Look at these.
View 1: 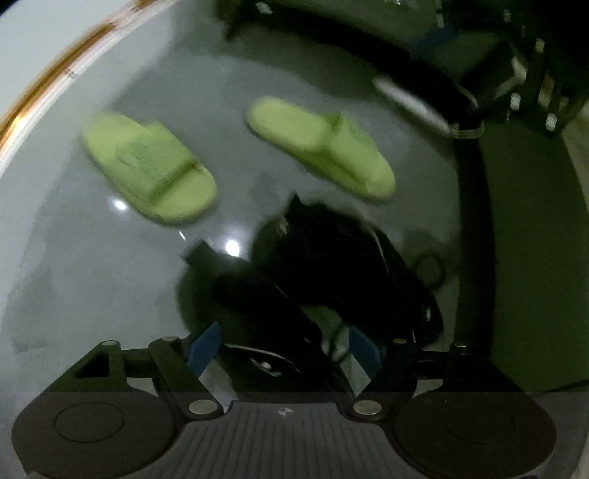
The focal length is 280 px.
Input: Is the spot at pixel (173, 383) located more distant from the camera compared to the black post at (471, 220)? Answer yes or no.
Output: No
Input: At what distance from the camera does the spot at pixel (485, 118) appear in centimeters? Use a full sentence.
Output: By my estimate, the spot at pixel (485, 118) is 37.7cm from the camera.
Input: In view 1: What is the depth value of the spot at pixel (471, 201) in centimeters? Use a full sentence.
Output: The spot at pixel (471, 201) sits 44.1cm from the camera.
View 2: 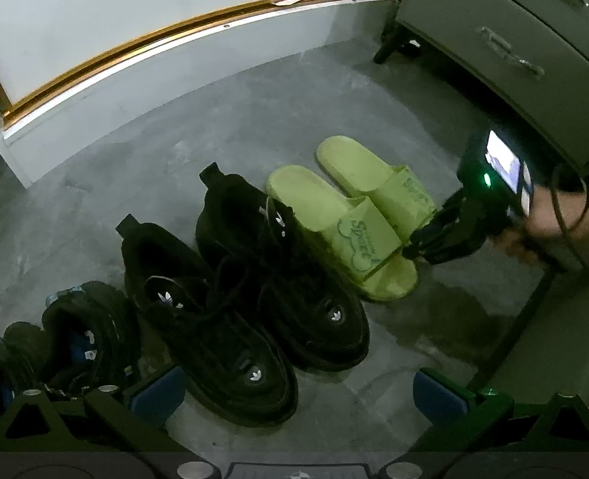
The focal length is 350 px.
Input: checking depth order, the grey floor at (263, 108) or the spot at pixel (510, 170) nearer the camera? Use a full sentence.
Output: In the comparison between the grey floor at (263, 108) and the spot at pixel (510, 170), the closer to the camera is the spot at pixel (510, 170).
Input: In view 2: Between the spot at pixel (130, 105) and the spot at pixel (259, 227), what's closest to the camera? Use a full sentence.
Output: The nearer to the camera, of the spot at pixel (130, 105) and the spot at pixel (259, 227), is the spot at pixel (259, 227).
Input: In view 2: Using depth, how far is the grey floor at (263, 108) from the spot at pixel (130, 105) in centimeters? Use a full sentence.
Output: The real-world distance between the grey floor at (263, 108) and the spot at pixel (130, 105) is approximately 22.6cm.
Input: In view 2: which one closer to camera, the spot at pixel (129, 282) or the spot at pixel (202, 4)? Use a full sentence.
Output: Comparing how far the spot at pixel (129, 282) and the spot at pixel (202, 4) are from the camera, the nearer is the spot at pixel (129, 282).
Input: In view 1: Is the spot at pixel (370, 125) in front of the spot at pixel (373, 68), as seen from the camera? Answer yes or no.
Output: Yes
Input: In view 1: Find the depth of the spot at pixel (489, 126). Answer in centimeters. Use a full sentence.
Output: From where the picture was taken, the spot at pixel (489, 126) is about 36.7cm away.
